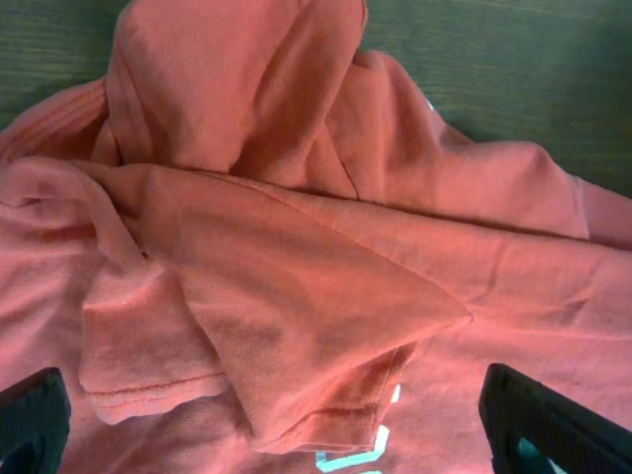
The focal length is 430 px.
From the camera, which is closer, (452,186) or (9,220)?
(9,220)

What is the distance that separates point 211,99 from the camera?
15.7cm

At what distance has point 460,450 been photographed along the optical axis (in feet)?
0.798

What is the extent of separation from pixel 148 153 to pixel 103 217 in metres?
0.048

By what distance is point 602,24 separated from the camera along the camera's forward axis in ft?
1.036

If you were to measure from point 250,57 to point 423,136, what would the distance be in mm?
92

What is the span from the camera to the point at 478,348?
24.8 cm

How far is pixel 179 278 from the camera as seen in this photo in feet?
0.476

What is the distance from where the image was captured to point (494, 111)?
270 mm

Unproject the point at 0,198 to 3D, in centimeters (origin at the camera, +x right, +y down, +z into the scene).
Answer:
(-10.1, -1.2, 12.7)

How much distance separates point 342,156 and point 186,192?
7.5 centimetres

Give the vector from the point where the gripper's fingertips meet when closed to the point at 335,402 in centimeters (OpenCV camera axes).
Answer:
(1.8, 4.4, 10.8)

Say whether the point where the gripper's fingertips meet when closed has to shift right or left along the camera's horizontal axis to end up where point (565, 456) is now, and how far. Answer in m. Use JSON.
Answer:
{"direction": "right", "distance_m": 0.050}

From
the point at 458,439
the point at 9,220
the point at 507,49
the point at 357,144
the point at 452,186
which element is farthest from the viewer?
the point at 507,49

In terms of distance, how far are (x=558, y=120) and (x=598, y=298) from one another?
4.54 inches

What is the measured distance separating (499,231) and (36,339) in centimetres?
22.3

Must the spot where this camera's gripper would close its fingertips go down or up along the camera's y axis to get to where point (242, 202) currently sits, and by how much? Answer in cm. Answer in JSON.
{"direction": "up", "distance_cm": 4.8}

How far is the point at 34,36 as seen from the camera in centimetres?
16.8

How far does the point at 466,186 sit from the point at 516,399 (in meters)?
0.154

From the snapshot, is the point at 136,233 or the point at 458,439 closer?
the point at 136,233

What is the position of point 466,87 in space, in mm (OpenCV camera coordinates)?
(89, -89, 262)

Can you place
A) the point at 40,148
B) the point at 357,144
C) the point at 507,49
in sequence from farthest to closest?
the point at 507,49 → the point at 357,144 → the point at 40,148

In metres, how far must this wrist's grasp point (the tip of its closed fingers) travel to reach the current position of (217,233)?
0.073

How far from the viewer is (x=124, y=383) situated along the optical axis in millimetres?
151

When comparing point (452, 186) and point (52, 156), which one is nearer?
point (52, 156)

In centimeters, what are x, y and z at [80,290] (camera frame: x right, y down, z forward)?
(-9.1, 2.1, 15.8)

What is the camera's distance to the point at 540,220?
248mm
